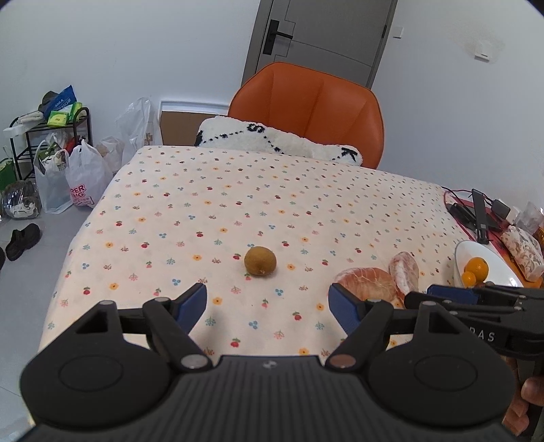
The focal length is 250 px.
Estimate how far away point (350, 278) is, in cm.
22.0
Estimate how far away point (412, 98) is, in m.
1.152
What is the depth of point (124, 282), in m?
0.184
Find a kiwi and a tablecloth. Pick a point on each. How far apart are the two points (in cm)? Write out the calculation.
Kiwi: pixel (259, 260), depth ≈ 21.4 cm
Tablecloth: pixel (203, 211), depth ≈ 27.8 cm
Offset across the image ≈ 8.0 cm
Depth offset = 27.8 - 21.4 = 6.4 cm
Distance = √(offset across the image² + depth offset²) = √(8.0² + 6.4²) = 10.2 cm
